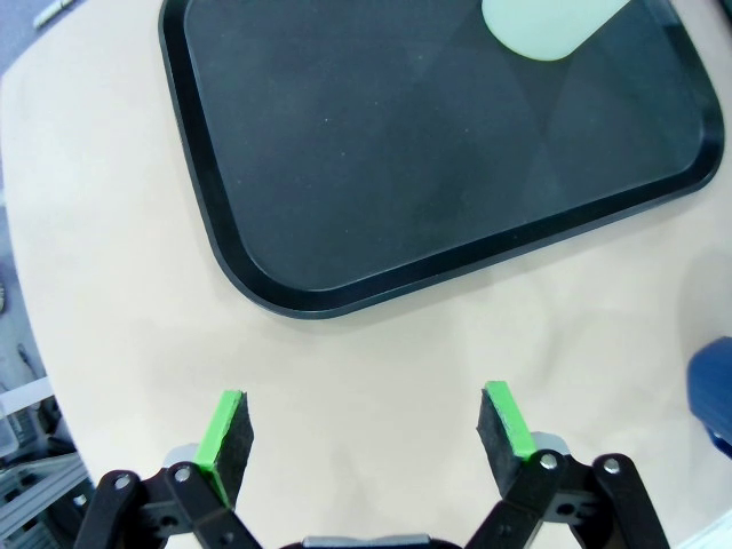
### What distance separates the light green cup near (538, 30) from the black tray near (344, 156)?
Best guess: 12.8 centimeters.

